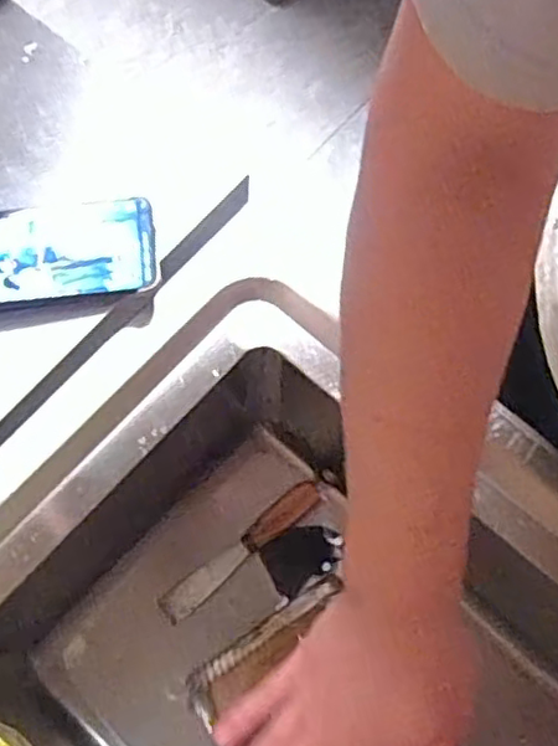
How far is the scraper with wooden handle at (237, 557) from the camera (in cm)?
68.6
